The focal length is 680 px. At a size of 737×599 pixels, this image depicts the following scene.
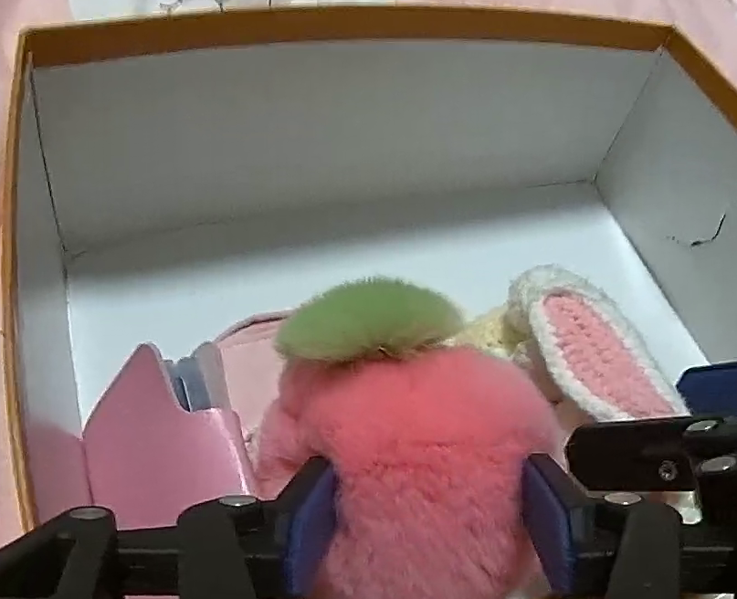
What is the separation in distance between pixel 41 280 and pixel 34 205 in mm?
25

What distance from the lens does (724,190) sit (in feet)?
0.97

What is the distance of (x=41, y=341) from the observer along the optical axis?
6.92 inches

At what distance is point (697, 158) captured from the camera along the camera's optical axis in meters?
0.31

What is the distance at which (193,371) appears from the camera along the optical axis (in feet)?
0.64

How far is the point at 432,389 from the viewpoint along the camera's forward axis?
0.15m

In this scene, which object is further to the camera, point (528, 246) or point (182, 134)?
point (528, 246)

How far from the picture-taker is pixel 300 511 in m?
0.11

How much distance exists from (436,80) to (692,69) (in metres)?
0.13

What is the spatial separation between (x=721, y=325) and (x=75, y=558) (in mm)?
316

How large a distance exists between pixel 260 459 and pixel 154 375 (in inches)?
1.81

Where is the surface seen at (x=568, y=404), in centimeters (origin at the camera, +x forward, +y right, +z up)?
(19.3, 5.9, -3.1)

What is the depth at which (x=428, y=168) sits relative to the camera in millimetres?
332

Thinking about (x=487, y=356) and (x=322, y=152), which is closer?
(x=487, y=356)

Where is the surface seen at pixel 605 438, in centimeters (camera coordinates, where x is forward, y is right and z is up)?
(16.5, 6.1, -3.6)

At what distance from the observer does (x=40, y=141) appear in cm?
23.6

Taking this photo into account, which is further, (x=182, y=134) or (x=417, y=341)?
(x=182, y=134)

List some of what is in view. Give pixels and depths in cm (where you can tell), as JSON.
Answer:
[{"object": "orange-rimmed white box", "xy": [19, 267]}, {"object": "fluffy pink strawberry plush", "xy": [420, 457], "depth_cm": 14.1}]
